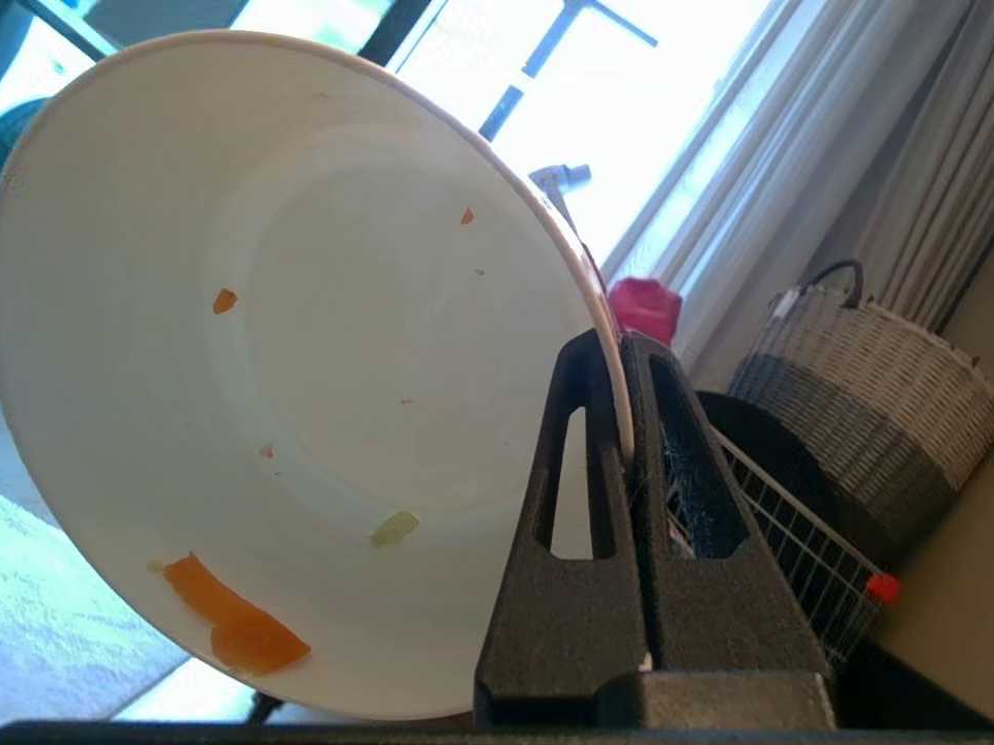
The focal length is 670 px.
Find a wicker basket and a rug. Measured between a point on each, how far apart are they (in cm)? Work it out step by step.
Wicker basket: pixel (866, 384), depth ~ 94.0 cm
Rug: pixel (75, 648), depth ~ 100.5 cm
Offset in the image plane ~ 123.6 cm
Depth offset = 100.5 - 94.0 = 6.5 cm
Straight-line distance = sqrt(offset in the image plane**2 + depth offset**2) = sqrt(123.6**2 + 6.5**2) = 123.8 cm
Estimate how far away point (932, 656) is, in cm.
90.6
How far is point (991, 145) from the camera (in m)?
1.27
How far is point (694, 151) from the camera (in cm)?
138.6
